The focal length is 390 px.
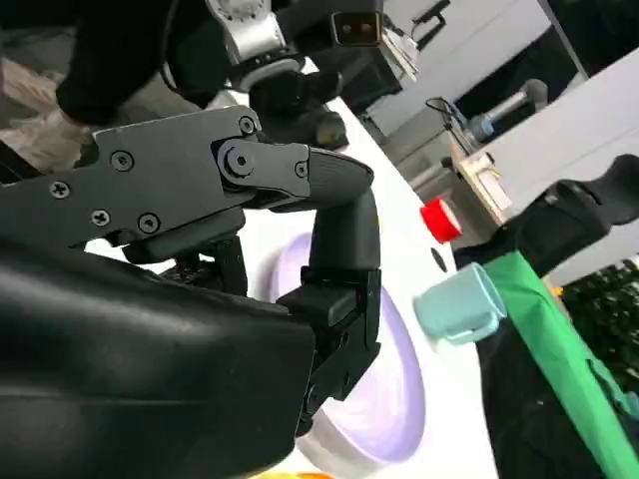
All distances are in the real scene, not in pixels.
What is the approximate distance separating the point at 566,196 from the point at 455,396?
110.0cm

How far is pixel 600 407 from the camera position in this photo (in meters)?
0.78

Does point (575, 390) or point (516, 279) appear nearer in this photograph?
point (575, 390)

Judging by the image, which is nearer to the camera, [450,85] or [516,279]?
[516,279]

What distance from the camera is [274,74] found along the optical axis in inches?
12.67

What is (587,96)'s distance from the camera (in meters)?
1.74

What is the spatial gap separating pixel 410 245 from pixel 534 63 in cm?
253.0

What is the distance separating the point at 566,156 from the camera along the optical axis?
73.07 inches

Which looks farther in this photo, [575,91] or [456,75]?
[456,75]

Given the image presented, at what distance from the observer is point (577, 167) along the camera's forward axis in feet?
6.09

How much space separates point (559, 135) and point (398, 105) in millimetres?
1343

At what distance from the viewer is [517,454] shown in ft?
2.49

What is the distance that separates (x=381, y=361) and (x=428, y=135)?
190.6 centimetres

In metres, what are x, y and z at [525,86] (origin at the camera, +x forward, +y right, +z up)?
(2.076, 1.100, 0.840)

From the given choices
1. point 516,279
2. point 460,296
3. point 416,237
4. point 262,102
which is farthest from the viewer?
point 516,279

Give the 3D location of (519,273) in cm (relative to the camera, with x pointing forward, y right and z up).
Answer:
(105.4, 54.0, -8.4)

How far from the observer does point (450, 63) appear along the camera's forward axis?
2.71 meters

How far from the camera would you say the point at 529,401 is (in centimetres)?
81.7

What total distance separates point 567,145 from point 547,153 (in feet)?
0.29

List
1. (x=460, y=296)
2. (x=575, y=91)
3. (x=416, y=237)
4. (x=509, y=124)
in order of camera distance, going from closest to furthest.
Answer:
(x=460, y=296)
(x=416, y=237)
(x=575, y=91)
(x=509, y=124)

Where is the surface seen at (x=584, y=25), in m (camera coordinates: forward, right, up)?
(2.434, 1.661, 1.370)

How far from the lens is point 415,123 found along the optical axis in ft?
8.21

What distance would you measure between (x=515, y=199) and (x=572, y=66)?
1.17m
